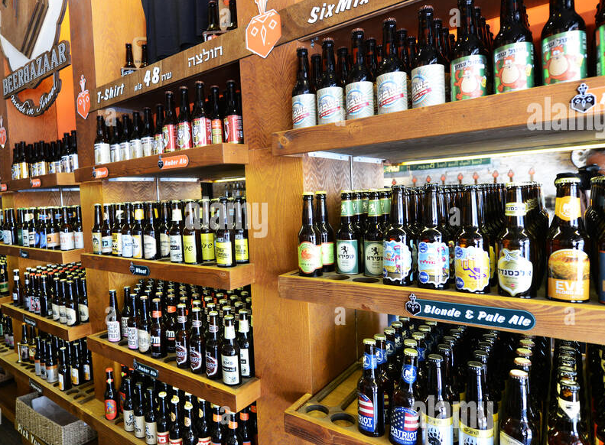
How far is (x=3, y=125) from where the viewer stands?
3.21 meters

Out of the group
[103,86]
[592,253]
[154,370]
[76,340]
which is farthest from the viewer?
[76,340]

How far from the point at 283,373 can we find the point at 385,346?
424mm

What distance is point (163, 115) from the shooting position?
2187 mm

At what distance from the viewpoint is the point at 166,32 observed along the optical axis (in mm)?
2236

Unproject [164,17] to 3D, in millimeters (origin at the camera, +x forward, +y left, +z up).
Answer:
(2233, 758, 1104)

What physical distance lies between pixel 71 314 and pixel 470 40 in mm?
2529

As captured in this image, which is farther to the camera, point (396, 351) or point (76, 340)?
point (76, 340)

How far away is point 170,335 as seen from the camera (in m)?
2.12

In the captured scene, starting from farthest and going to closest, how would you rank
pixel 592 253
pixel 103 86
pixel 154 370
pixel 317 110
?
pixel 103 86
pixel 154 370
pixel 317 110
pixel 592 253

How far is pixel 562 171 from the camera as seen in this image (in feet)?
5.48

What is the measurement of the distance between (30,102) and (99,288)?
1882 mm

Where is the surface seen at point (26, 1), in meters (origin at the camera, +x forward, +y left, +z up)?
(2.94, 2.09, 1.67)

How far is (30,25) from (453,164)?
3.12m

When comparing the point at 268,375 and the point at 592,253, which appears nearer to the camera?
the point at 592,253

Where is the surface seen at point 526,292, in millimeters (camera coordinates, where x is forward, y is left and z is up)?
(1149, -540, -181)

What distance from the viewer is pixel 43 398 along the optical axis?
2.97 meters

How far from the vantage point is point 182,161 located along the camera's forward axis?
1731 millimetres

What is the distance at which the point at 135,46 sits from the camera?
251cm

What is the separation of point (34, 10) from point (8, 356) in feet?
9.08

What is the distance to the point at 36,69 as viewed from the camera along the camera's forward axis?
2.86m

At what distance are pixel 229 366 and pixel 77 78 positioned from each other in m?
2.00

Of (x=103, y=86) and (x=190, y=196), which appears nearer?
(x=103, y=86)
